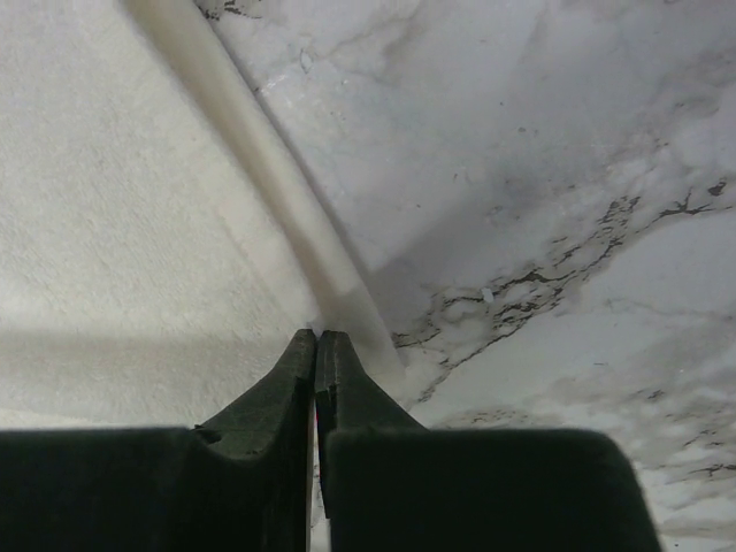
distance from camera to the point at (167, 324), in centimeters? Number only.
17.1
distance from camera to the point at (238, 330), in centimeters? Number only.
16.6
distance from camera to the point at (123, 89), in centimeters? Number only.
13.7
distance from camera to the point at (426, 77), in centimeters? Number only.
12.3
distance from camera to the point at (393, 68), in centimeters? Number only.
12.3
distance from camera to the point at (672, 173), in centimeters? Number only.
12.2
